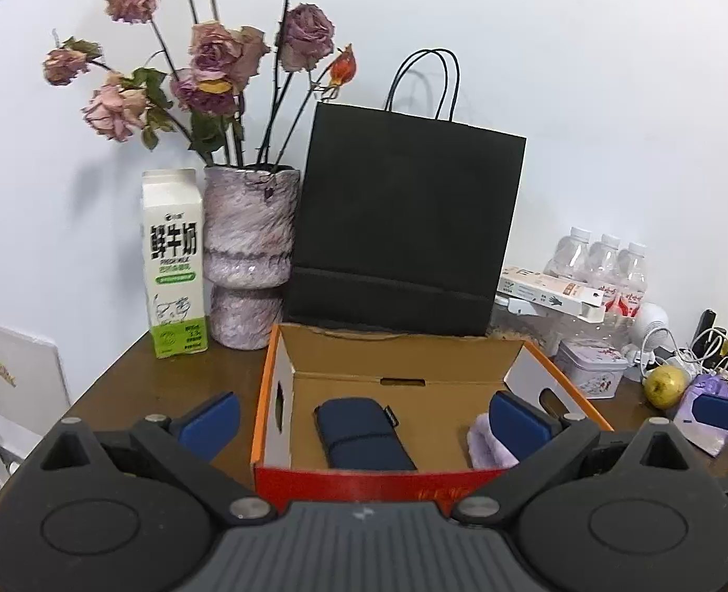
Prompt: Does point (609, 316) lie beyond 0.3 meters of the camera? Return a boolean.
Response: true

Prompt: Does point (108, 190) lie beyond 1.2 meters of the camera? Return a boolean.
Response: false

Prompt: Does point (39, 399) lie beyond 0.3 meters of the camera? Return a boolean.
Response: true

